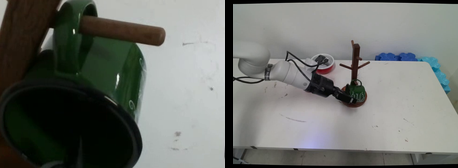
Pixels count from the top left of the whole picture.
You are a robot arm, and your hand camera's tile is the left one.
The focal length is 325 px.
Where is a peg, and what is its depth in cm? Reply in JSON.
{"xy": [125, 31], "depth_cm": 17.0}
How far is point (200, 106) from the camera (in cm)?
40.9
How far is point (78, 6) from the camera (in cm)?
17.9
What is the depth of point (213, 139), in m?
0.393
